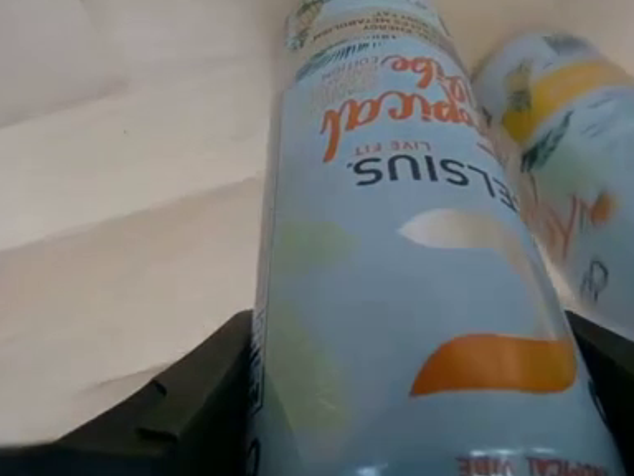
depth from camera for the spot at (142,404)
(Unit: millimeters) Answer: 71 millimetres
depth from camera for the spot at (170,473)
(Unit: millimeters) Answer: 67 millimetres
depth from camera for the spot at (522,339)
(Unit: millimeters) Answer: 72 millimetres
